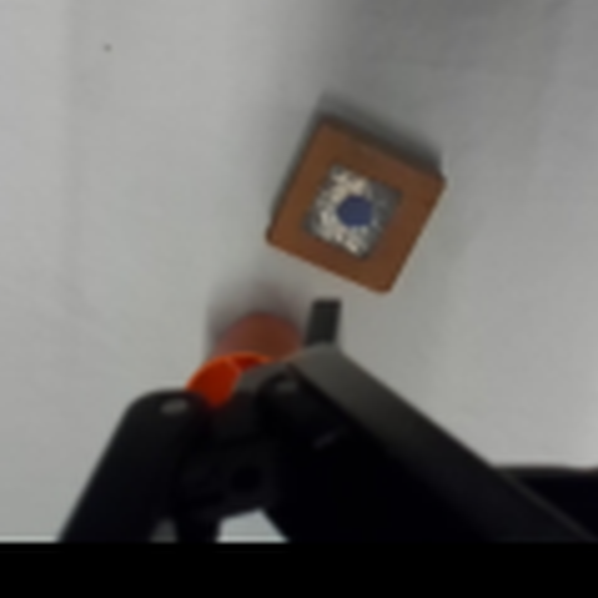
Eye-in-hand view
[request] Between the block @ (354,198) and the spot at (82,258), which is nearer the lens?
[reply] The block @ (354,198)
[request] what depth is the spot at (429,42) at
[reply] Around 38.0cm
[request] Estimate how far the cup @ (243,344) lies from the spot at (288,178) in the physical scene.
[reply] Around 11.7cm
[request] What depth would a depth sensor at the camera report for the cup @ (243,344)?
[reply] Around 41.8cm
